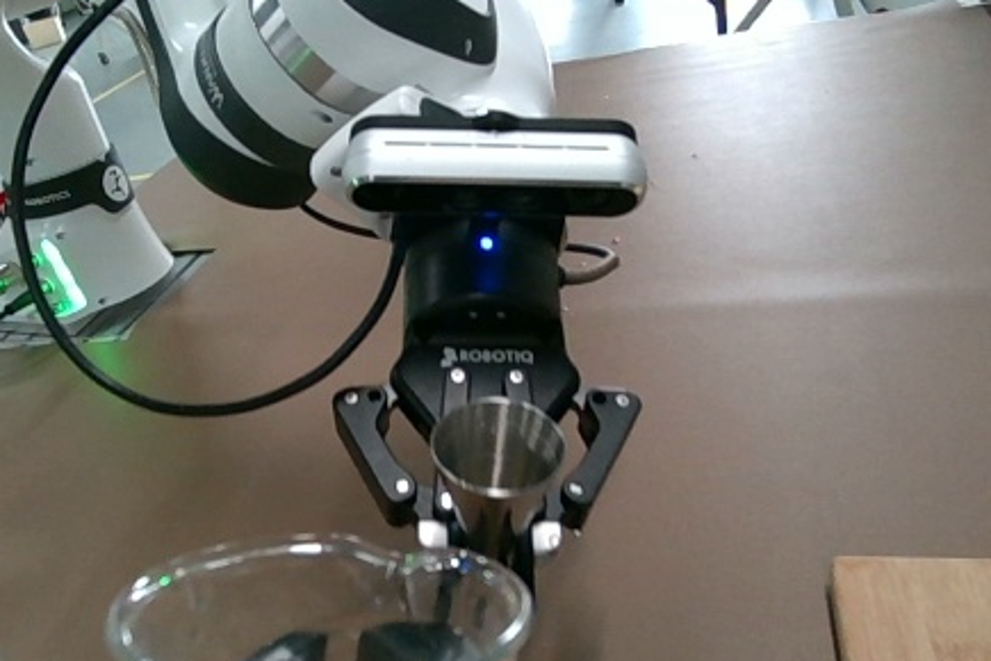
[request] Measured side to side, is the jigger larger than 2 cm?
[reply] Yes
